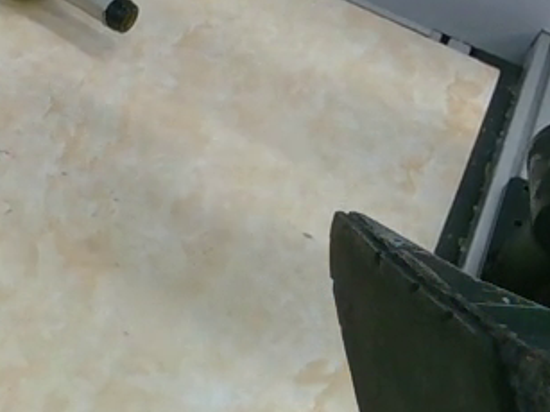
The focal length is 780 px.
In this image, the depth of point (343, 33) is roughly 74.0 cm.
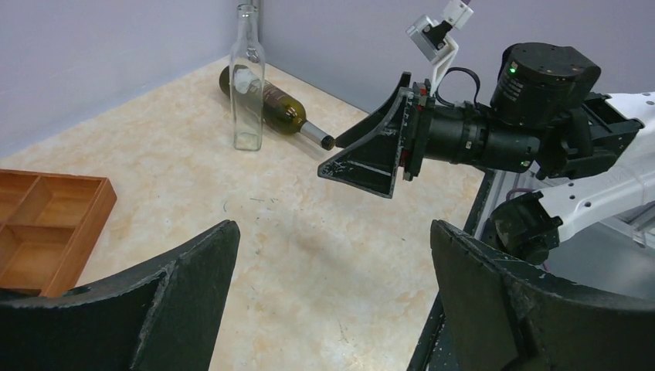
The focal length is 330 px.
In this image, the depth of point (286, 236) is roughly 53.9 cm.
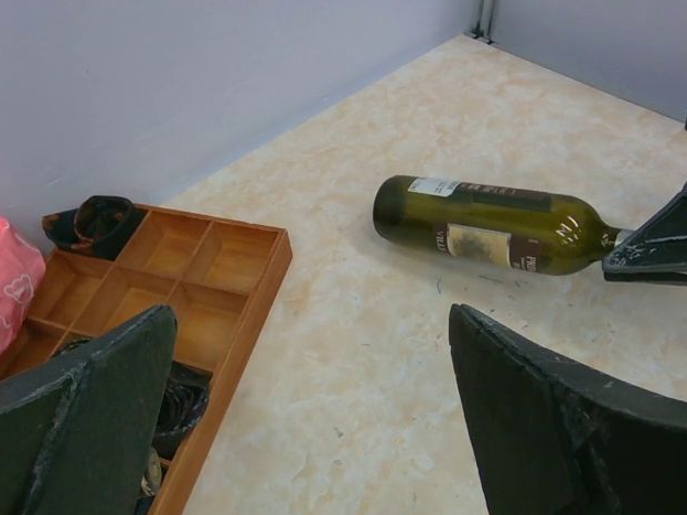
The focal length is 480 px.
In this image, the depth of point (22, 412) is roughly 6.8 cm.
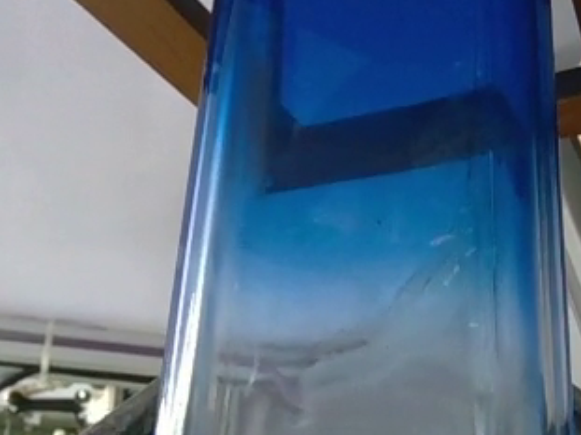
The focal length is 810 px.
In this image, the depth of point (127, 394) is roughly 59.7 cm.
